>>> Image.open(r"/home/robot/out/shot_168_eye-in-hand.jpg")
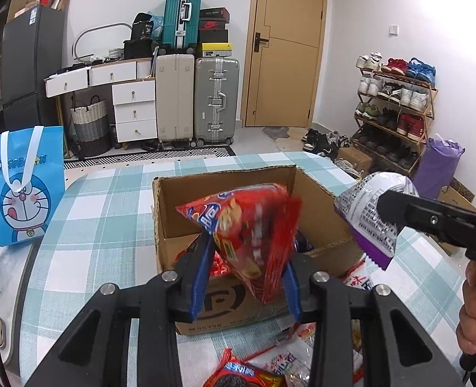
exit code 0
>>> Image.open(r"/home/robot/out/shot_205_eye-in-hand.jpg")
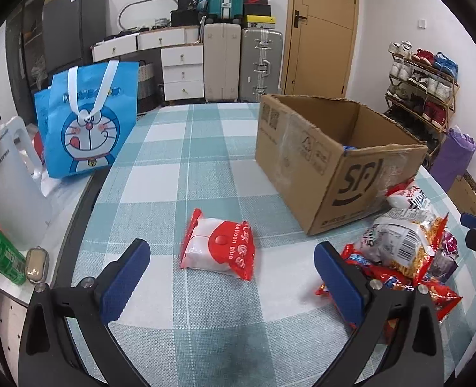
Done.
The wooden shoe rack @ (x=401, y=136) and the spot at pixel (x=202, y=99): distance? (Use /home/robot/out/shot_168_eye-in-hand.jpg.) 1.61 meters
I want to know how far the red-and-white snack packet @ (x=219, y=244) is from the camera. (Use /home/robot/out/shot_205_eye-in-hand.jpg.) 0.17 meters
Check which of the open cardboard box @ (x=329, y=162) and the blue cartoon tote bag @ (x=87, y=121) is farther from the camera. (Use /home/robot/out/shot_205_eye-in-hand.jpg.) The blue cartoon tote bag
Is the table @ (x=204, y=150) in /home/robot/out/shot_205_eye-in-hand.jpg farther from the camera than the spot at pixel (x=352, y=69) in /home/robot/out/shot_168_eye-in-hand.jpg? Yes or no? No
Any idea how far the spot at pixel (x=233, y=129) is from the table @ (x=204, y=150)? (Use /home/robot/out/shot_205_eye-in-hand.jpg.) 0.10 meters
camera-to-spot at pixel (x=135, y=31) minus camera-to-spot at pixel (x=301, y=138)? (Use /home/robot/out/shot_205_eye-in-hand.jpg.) 0.95 meters
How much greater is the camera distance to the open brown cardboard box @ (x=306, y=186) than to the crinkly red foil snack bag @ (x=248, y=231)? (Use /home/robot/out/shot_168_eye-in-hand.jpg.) 0.18 meters
